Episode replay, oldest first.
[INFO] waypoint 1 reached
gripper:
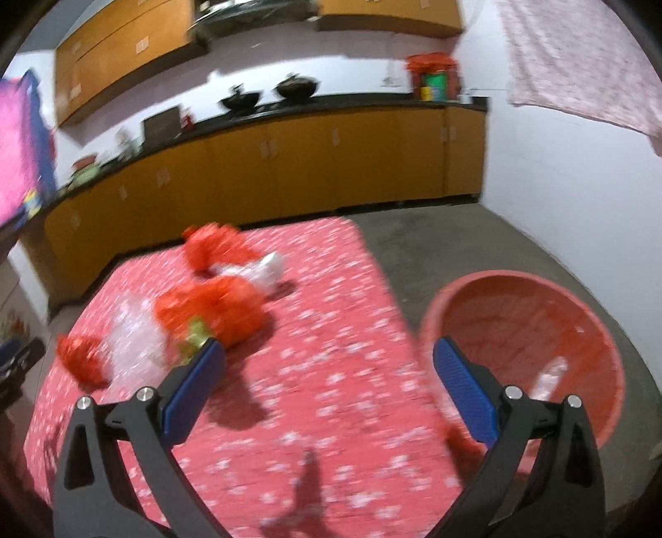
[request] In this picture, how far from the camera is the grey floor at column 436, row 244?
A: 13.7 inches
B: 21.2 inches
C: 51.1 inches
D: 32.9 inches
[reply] C
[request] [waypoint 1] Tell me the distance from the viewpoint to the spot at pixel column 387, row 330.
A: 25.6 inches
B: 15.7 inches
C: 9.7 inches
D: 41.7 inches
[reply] C
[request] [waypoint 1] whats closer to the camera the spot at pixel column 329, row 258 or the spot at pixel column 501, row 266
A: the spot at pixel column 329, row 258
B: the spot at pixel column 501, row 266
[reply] A
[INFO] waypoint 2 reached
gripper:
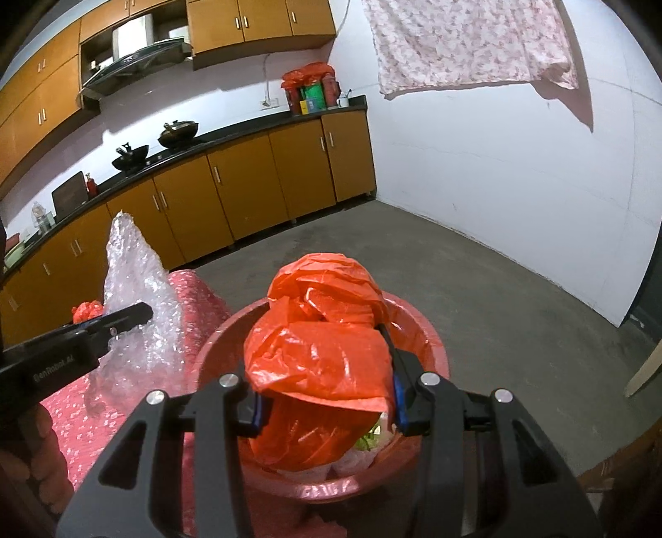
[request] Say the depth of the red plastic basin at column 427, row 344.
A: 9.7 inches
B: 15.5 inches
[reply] A
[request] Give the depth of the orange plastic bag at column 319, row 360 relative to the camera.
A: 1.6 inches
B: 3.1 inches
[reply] B
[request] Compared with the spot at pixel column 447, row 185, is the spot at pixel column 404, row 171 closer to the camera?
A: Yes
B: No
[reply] B
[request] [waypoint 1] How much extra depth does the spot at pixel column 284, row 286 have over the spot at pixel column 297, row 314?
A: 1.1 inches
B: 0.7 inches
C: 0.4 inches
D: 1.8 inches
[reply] D
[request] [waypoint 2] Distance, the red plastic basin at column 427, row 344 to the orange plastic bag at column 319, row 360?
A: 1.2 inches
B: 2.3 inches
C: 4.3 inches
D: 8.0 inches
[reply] D
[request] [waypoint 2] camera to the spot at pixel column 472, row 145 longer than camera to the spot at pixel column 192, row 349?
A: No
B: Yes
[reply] B
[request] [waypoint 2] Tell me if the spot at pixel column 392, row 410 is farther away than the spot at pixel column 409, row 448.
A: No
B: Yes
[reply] A
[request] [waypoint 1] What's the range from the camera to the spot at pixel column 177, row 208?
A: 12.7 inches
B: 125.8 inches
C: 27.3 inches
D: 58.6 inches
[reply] D
